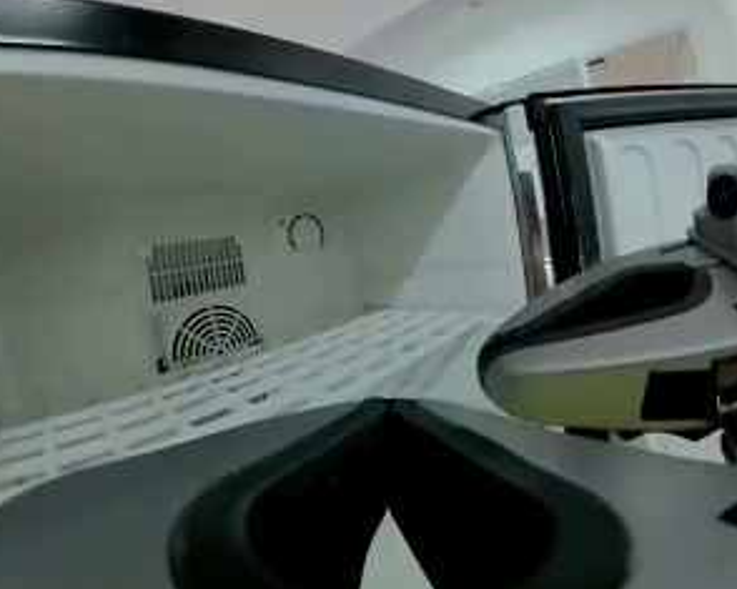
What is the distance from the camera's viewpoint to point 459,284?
1.129ft

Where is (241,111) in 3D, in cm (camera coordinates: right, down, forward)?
(-5.8, -8.0, 15.1)

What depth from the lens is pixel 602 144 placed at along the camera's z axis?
0.842 feet

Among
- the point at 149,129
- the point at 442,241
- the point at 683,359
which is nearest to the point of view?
the point at 683,359

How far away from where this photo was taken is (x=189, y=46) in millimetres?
114

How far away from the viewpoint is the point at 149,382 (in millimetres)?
294

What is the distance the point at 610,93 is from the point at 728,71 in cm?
319.7

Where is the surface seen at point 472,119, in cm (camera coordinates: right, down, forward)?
(8.0, -13.3, 26.1)

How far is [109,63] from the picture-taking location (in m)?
0.097

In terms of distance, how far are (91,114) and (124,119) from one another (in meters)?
0.014

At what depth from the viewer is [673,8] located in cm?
182.1

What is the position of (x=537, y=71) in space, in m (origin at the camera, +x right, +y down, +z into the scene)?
(1.478, -1.889, 2.707)

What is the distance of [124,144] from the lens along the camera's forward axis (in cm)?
15.7

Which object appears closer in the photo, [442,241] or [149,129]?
[149,129]

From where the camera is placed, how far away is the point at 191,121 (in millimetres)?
150

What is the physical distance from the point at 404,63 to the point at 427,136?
125.78 inches

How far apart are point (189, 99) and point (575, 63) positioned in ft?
11.358

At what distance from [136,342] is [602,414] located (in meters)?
0.316

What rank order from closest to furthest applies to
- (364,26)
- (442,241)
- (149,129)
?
(149,129), (442,241), (364,26)

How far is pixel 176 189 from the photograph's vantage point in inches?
10.88

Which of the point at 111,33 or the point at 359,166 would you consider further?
the point at 359,166

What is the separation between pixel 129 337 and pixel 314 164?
20.4cm

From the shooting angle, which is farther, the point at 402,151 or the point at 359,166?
the point at 359,166
